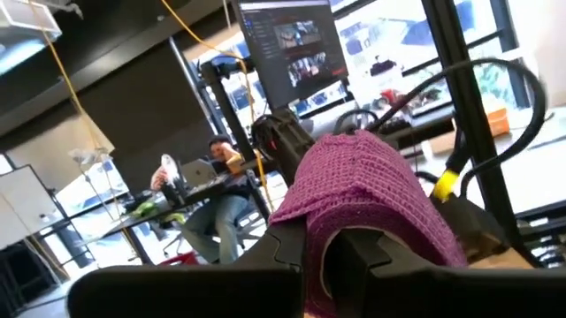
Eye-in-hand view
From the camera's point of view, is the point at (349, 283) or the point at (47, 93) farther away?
The point at (47, 93)
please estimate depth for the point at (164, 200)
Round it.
About 2.4 m
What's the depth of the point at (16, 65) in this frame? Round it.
About 3.3 m
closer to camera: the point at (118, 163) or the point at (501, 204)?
The point at (501, 204)
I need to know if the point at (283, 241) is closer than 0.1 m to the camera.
Yes
